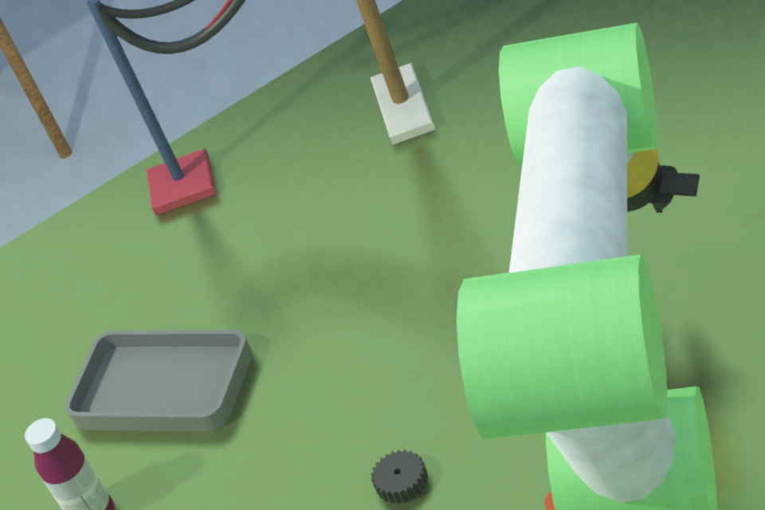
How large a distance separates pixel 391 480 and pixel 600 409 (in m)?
0.571

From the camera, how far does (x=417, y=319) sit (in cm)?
175.5

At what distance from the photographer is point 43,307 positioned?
193.0 centimetres

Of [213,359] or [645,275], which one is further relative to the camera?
[213,359]

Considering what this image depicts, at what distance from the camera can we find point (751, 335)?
161.9cm

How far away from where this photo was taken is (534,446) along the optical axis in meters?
1.598

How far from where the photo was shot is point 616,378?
1036 millimetres

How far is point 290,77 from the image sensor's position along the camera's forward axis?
2.101m

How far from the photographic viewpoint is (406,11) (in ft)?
6.989

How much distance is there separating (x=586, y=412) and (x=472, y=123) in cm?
92.4

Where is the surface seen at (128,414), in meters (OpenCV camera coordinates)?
(-0.251, 0.158, 1.741)

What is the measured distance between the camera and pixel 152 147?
359.1 cm

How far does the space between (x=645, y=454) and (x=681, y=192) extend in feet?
1.393

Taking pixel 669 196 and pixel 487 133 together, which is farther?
pixel 487 133

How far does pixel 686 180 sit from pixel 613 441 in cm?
48.1

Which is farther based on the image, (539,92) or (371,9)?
(371,9)

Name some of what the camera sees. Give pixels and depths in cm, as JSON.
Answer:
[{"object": "tray", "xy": [159, 381], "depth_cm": 179.1}]

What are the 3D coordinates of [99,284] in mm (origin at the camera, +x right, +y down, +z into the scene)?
(-311, 32, 1931)
